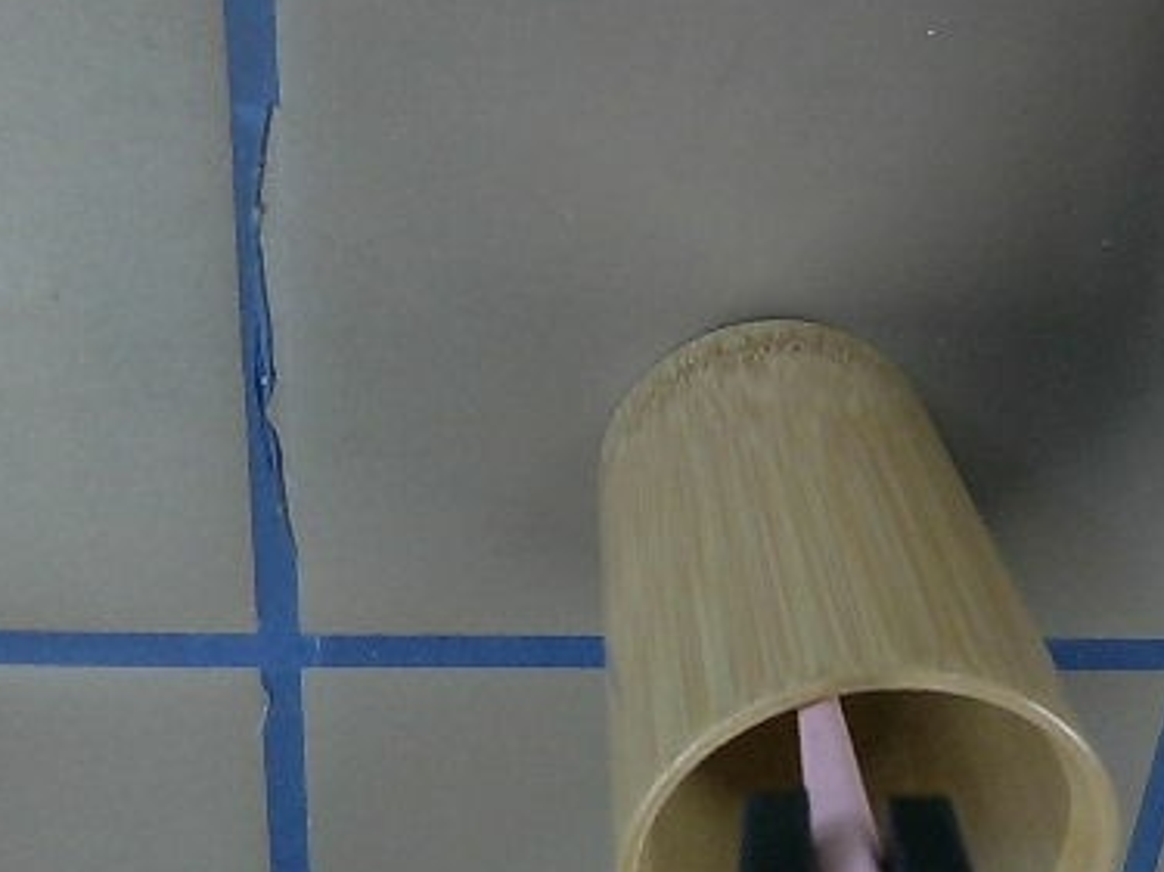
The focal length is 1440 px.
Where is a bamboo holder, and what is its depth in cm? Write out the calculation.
Position in the image: (802, 557)
Edges: (610, 645), (1031, 627)
Apparent span = √((1031 - 610)² + (645 - 627)²) = 421 px
Actual span ≈ 6.9 cm
Depth = focal length · actual span / apparent span = 1440 · 6.9 / 421 = 23.6 cm
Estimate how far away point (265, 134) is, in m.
0.297
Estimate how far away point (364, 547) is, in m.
0.342
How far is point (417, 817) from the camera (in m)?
0.379
